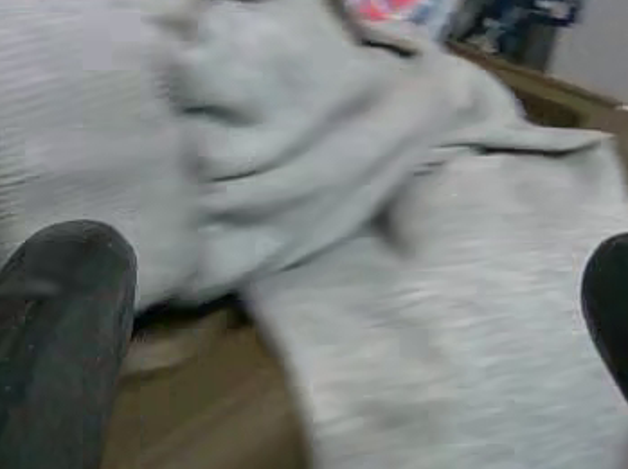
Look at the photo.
Q1. Not the pixel distance, the real one: how far is pixel <40, 180> from pixel <555, 415> (cm)? Number only.
A1. 17.6

Q2. Not the pixel distance, the real one: how far is pixel <281, 318> from pixel <420, 252> (cm)? Number only.
A2. 5.4

Q3. Not the pixel distance, the real one: how far is pixel <501, 88> from pixel <358, 322> (cm)? Number only.
A3. 16.5

